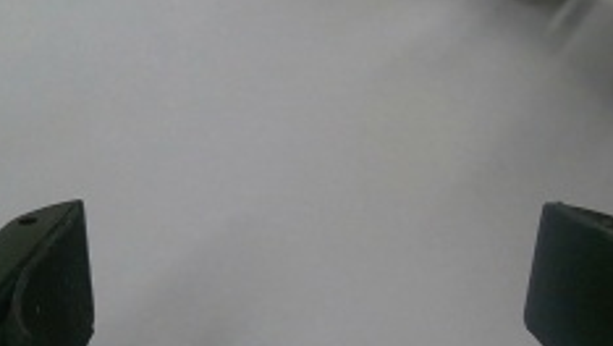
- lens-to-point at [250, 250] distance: 19.0 cm
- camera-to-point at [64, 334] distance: 8.2 cm
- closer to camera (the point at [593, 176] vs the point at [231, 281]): the point at [231, 281]
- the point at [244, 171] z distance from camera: 21.1 cm
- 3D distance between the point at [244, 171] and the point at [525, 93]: 17.4 cm
